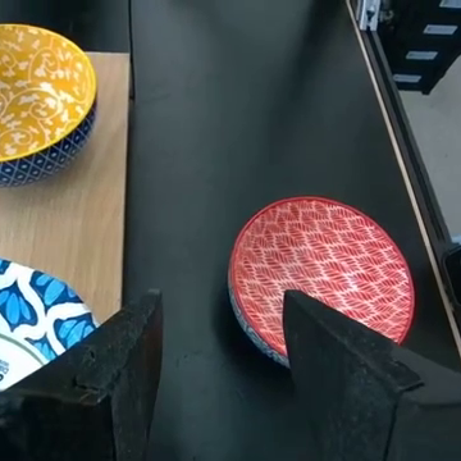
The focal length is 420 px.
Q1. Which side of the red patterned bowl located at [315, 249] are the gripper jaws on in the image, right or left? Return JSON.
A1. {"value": "left"}

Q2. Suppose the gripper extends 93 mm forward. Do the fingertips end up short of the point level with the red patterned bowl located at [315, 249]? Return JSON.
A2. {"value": true}

